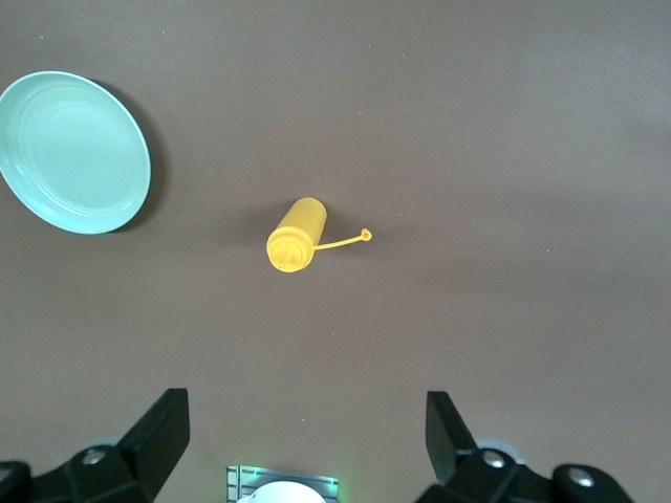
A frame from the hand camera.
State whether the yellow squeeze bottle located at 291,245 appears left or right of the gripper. Left.
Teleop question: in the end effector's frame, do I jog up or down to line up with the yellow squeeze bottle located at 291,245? Up.
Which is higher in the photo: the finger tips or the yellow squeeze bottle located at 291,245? The yellow squeeze bottle located at 291,245.
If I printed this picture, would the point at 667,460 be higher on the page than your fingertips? No.
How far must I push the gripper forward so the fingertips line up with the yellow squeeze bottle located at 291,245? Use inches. Around 9.3 in.
